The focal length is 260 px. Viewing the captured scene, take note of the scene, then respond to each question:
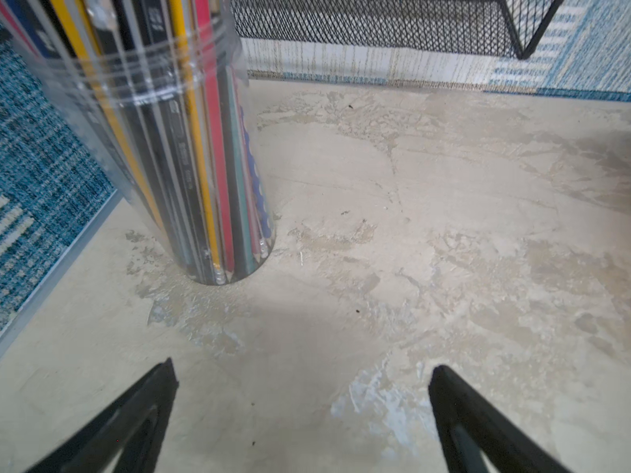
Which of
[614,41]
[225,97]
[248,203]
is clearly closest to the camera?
[225,97]

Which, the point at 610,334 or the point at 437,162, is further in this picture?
the point at 437,162

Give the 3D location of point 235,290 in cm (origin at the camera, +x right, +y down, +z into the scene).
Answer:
(-6.0, 3.7, 19.4)

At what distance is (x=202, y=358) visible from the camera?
0.169m

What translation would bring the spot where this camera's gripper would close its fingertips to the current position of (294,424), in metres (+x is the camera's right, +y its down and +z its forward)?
(-0.009, 0.050, 0.054)

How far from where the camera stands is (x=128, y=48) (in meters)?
0.084

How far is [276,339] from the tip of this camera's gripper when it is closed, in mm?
83

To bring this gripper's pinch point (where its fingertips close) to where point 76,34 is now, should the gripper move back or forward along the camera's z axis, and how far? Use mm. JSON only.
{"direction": "back", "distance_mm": 18}

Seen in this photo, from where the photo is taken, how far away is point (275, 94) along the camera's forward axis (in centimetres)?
35.2

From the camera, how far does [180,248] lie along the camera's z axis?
0.556 feet

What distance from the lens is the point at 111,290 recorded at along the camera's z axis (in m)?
0.195

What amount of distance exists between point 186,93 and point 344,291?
14.8 cm

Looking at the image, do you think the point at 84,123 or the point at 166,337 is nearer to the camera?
the point at 84,123

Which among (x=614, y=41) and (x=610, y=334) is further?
(x=614, y=41)

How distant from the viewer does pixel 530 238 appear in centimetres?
21.9

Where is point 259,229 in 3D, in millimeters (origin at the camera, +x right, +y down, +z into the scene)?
(-40, -5, 188)

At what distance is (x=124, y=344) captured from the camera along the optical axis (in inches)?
6.83

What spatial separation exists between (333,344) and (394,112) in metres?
0.271

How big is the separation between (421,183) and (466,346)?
0.139 metres

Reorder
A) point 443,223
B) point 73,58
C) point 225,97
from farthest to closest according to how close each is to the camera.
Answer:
point 443,223, point 225,97, point 73,58

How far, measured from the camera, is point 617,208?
235 millimetres

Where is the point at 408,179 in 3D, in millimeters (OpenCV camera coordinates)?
(90, -52, 258)

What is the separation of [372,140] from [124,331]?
0.277 meters

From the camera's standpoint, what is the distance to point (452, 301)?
19.0cm

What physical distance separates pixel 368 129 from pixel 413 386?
0.803 feet

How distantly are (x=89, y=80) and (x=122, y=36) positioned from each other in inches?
0.77

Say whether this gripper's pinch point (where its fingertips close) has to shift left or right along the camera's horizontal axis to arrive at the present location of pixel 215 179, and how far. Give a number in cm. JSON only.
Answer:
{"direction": "left", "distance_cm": 5.0}
